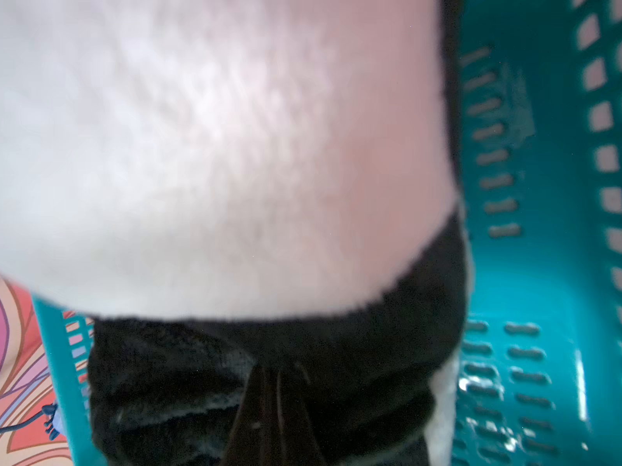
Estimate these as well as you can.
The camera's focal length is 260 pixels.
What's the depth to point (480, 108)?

roughly 10.6cm

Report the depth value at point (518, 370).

roughly 11.3cm

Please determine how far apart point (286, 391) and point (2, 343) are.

roughly 53.2cm

